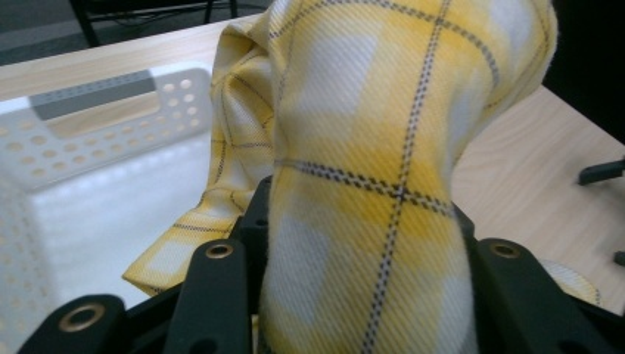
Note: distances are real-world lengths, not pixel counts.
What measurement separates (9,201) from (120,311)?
239 mm

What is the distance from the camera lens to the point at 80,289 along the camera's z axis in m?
0.225

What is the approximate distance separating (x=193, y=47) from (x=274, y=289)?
0.394m

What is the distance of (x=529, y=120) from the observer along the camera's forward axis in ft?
1.410

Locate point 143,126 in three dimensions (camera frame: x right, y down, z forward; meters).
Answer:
(-0.147, -0.045, 0.277)

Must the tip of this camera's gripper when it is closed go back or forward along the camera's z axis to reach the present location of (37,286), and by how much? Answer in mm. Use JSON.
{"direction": "forward", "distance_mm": 92}

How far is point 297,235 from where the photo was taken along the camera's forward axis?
0.065 meters

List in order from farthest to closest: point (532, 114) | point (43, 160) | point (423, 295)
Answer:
point (532, 114), point (43, 160), point (423, 295)

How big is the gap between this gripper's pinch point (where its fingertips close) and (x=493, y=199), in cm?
28.9

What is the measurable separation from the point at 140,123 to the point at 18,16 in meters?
1.434

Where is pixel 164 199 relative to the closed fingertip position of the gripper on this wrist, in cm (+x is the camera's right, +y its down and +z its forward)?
(-13.7, 1.2, 16.0)

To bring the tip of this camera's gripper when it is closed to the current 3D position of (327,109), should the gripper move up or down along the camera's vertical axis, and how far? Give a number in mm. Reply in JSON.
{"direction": "up", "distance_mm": 20}

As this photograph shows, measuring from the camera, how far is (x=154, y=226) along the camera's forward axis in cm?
26.0

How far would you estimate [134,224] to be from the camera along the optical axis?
0.257 m

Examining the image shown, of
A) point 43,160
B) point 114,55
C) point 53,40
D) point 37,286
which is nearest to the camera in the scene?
point 37,286

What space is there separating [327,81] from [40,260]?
0.266 meters

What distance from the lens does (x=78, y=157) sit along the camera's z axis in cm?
26.2

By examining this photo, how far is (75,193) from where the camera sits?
0.860 feet

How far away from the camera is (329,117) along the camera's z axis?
62 mm

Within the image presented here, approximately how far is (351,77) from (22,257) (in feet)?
0.830

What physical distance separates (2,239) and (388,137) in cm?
24.8

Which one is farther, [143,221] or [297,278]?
[143,221]

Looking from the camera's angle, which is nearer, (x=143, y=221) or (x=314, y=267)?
(x=314, y=267)

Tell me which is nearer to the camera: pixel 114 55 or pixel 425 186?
pixel 425 186

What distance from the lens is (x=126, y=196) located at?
26.8cm

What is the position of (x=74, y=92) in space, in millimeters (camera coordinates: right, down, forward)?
(-172, -61, 229)

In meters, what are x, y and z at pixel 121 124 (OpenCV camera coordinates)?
(-0.159, -0.044, 0.265)
